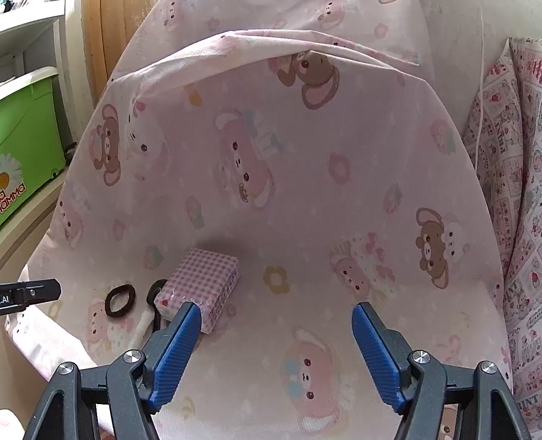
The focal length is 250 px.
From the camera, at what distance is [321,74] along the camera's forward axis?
0.519 feet

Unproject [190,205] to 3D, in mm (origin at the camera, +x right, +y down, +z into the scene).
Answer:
(-84, -16, 254)

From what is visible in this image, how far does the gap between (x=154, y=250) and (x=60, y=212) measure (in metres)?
0.151

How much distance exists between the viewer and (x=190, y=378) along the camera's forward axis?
164 mm

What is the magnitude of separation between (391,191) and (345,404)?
18.6 centimetres

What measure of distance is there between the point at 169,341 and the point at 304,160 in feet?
0.544

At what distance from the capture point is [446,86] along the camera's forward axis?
26.9 cm

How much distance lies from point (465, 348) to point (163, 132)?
35.2 cm

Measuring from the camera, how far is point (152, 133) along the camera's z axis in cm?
20.8

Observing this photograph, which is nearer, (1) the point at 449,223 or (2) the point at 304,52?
(2) the point at 304,52

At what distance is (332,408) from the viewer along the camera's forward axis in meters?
0.143

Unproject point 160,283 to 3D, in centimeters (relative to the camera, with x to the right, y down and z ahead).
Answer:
(-11.6, 6.4, 24.1)

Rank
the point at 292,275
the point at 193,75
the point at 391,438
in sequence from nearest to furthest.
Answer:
the point at 391,438, the point at 193,75, the point at 292,275

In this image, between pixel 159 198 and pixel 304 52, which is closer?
pixel 304 52

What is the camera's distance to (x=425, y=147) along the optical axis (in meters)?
0.198

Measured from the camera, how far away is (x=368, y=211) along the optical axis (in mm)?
225

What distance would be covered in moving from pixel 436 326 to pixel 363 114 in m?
0.202

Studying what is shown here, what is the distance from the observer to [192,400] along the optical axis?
15.0 cm

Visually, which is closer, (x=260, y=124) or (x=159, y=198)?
(x=260, y=124)

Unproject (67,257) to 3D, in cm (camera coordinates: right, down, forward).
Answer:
(-27.0, 4.4, 25.3)

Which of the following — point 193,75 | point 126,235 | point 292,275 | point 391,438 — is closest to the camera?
point 391,438

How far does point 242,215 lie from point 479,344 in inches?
10.65

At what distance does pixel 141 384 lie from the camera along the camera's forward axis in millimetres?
60
